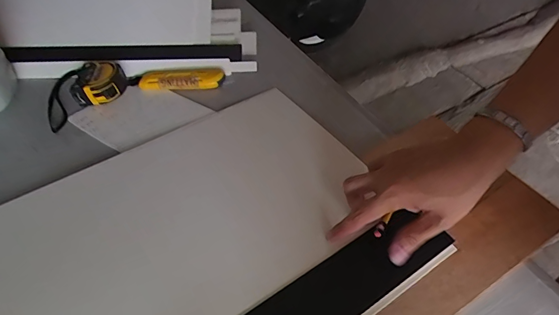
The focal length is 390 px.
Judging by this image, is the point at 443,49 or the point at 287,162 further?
the point at 443,49

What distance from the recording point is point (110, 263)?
0.549m

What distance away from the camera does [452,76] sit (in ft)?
5.824

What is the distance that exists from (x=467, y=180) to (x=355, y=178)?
0.340 feet

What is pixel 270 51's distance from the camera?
25.62 inches

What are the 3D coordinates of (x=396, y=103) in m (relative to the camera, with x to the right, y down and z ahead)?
(0.512, -0.238, 1.698)

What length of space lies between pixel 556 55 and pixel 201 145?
0.417 metres

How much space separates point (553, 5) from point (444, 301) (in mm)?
2362

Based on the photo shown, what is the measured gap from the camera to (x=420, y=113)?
169.9 cm

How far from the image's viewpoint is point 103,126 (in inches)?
21.59

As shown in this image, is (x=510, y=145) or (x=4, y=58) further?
(x=4, y=58)

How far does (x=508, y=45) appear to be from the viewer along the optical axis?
192.8 centimetres

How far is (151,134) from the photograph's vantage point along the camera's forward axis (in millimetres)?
527

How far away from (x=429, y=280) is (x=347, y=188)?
117 mm

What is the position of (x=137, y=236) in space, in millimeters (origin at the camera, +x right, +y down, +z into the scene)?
(-204, 113, 552)

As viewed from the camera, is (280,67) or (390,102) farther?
(390,102)

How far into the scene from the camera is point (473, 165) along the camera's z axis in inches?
13.41

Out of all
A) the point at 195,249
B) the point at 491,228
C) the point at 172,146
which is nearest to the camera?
the point at 491,228

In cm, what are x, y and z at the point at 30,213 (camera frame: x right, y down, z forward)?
(-30.5, 6.8, 47.3)

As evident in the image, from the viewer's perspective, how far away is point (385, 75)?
1.722 meters

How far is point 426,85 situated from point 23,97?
1.580m

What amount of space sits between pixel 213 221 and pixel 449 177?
355 mm

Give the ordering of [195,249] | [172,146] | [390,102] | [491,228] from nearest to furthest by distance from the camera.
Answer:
[491,228], [172,146], [195,249], [390,102]
